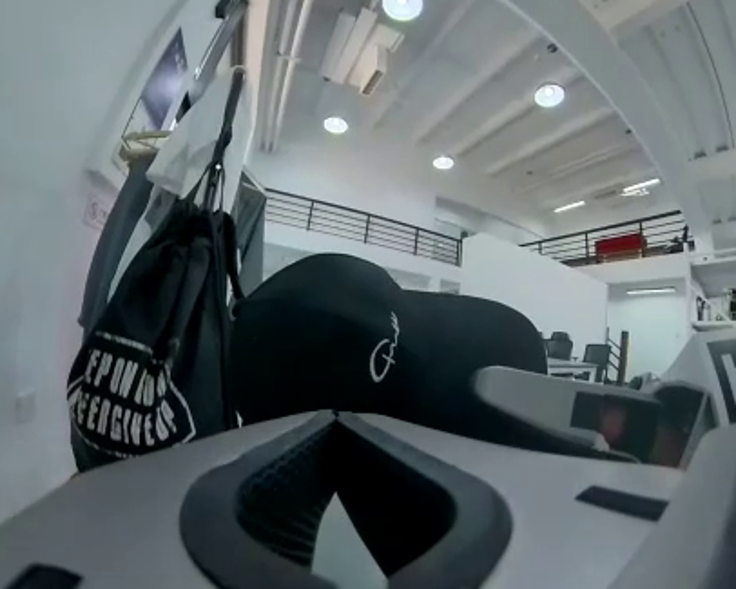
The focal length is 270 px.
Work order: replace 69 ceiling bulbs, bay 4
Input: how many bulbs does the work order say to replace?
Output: It says to replace 69 bulbs.
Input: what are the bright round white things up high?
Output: They're ceiling lights.
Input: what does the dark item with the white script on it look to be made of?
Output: It looks like it's made of fabric.
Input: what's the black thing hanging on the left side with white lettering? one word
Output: Bag
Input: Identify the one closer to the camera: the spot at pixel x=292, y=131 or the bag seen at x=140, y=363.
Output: The bag seen at x=140, y=363
